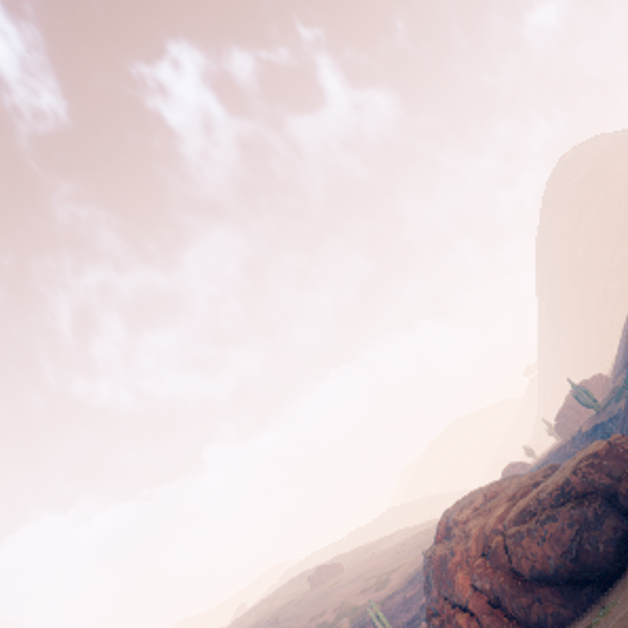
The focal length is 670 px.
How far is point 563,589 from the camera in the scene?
1949 centimetres

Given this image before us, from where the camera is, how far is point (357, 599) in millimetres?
76584

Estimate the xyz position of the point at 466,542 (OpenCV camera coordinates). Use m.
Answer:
(5.40, 7.83, 22.90)

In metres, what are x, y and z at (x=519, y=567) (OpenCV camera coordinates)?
(6.46, 7.84, 20.32)

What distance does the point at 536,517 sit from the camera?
20443 millimetres

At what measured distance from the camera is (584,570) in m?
19.1

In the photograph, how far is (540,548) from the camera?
65.2ft

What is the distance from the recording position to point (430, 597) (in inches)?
960

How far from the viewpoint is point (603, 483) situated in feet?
63.2

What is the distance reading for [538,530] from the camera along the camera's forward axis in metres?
20.0

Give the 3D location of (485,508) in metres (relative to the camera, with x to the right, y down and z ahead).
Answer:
(6.14, 6.81, 23.15)

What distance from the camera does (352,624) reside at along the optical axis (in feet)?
225
